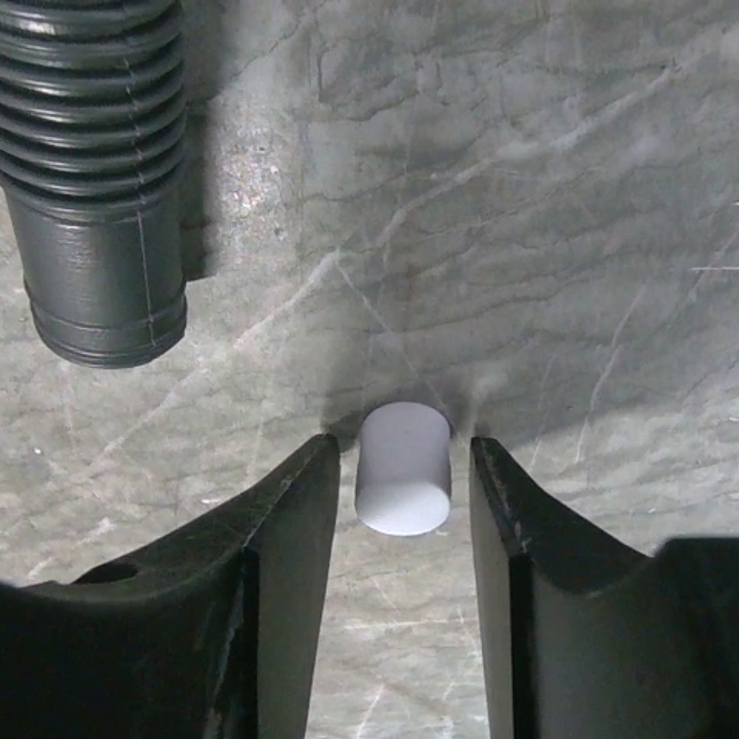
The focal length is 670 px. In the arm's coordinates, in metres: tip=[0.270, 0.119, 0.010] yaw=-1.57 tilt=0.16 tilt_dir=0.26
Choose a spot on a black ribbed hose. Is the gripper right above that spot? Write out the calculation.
Black ribbed hose: pixel (71, 65)
Going straight down, the gripper lands at: (405, 450)
Offset right in the image: about -0.033 m
Offset up in the image: about 0.089 m
Image right, in the arm's axes = (cos(yaw), sin(yaw)) = (cos(-1.57), sin(-1.57)) = (0.001, -1.000)
Image up, in the arm's axes = (-sin(yaw), cos(yaw)) = (1.000, 0.001)
Move = offset right * image right + offset up * image up = -0.033 * (0.001, -1.000) + 0.089 * (1.000, 0.001) = (0.089, 0.033) m
Target = tip + move = (0.270, 0.119) + (0.089, 0.033) = (0.359, 0.152) m
Distance to move = sqrt(0.089^2 + 0.033^2) = 0.095 m
Lined up (within 0.02 m)? 0.095 >= 0.02, so no
